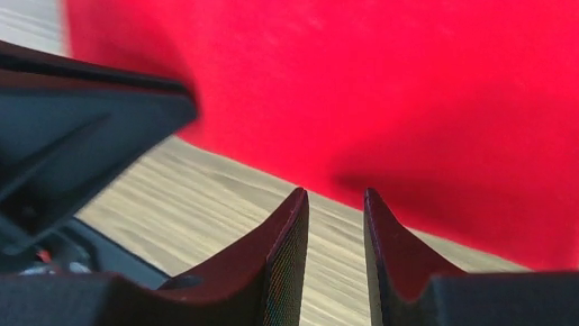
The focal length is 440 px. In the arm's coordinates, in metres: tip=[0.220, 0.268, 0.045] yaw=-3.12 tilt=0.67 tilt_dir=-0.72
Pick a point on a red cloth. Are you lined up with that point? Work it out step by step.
Red cloth: at (444, 41)
Spot straight below the gripper: (374, 161)
Offset right in the picture ≈ 0.025 m
Offset up in the picture ≈ 0.049 m
Picture right, in the arm's axes = (cos(yaw), sin(yaw)) = (cos(-3.12), sin(-3.12)) = (-1.000, -0.022)
Picture up, in the arm's axes = (-sin(yaw), cos(yaw)) = (0.022, -1.000)
Move = offset right * picture right + offset up * picture up = 0.025 * (-1.000, -0.022) + 0.049 * (0.022, -1.000) = (-0.024, -0.050) m
New position = tip + move = (0.220, 0.268) + (-0.024, -0.050) = (0.196, 0.218) m
Distance to move = sqrt((-0.024)^2 + (-0.050)^2) = 0.055 m
Lined up (within 0.02 m)? 0.055 >= 0.02, so no
